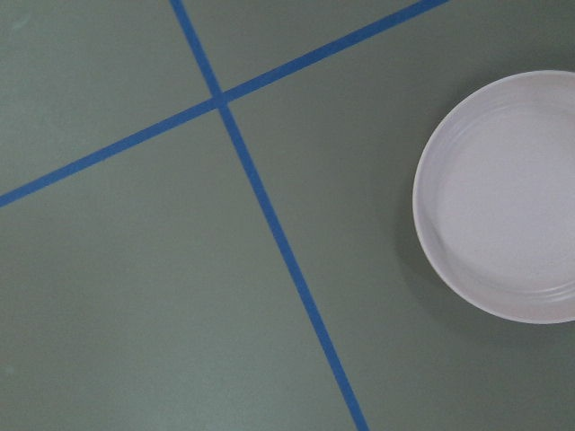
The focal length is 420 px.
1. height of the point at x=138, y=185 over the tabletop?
It's 0.0 cm up.
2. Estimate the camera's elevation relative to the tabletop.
The camera is at 37.3 cm.
